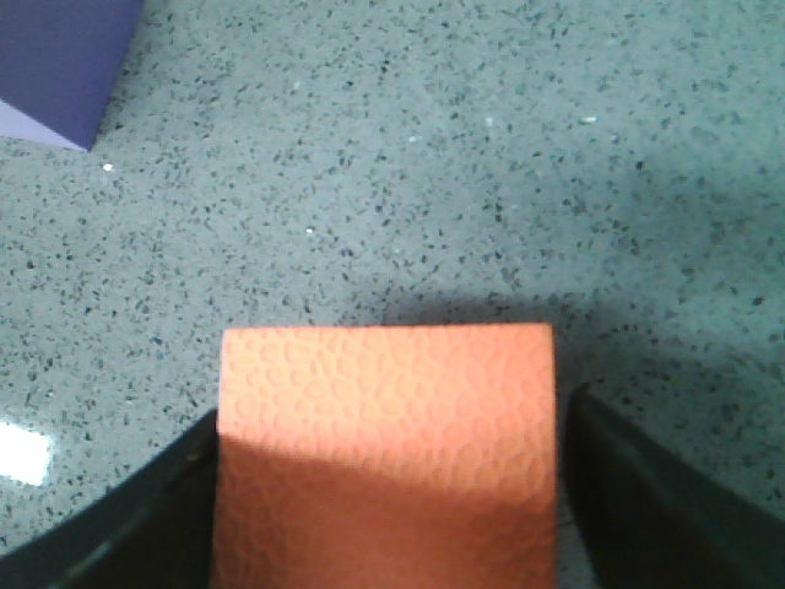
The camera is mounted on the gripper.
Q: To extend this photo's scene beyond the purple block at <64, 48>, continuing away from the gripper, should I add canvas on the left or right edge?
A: Left
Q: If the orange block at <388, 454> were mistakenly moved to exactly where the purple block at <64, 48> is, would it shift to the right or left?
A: Left
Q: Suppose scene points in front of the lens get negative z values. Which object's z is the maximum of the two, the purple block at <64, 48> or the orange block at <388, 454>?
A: The orange block
